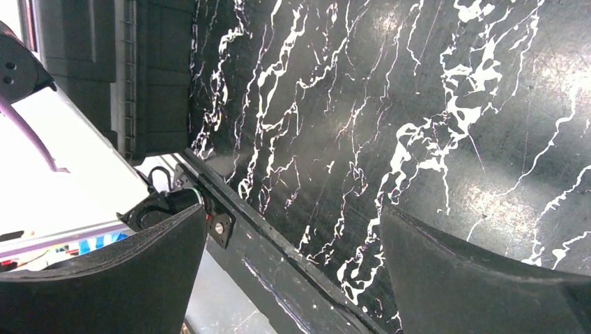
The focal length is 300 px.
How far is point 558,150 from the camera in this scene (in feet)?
0.708

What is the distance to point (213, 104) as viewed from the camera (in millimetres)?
502

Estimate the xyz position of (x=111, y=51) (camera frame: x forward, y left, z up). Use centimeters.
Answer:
(42.7, 26.4, 17.0)

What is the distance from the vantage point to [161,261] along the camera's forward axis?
0.098 meters

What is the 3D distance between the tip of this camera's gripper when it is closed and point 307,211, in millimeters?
243

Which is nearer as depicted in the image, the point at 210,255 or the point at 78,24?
the point at 78,24

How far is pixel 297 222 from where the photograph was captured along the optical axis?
40.4cm

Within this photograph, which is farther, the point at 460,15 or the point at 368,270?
the point at 368,270

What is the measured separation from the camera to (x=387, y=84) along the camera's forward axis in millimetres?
296

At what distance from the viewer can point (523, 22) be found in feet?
0.722

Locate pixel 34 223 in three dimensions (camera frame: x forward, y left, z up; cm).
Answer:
(66.5, 58.2, -11.9)

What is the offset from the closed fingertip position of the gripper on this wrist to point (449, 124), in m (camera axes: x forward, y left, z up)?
(0.114, -0.136, 0.059)

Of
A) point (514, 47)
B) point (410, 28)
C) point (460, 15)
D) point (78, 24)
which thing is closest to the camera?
point (514, 47)

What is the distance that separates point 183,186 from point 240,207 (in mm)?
174

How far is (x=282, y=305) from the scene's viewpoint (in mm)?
442

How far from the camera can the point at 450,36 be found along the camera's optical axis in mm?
253

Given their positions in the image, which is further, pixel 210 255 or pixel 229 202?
pixel 210 255

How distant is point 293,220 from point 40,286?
0.362 metres

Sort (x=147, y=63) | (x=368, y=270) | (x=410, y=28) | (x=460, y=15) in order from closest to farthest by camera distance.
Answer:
(x=460, y=15), (x=410, y=28), (x=368, y=270), (x=147, y=63)

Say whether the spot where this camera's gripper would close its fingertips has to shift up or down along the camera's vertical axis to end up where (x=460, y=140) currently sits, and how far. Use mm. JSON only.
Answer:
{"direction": "up", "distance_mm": 44}

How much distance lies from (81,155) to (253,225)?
0.248 m

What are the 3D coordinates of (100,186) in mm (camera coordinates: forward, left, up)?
(402, 262, -22)

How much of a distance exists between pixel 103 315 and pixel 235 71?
426 mm

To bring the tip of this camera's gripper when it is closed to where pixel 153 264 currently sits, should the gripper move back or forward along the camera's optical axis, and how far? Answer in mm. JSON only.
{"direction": "back", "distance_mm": 57}

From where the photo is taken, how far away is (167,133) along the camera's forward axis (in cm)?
53.4

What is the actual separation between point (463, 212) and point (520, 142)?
0.072m

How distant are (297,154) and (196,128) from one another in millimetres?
250
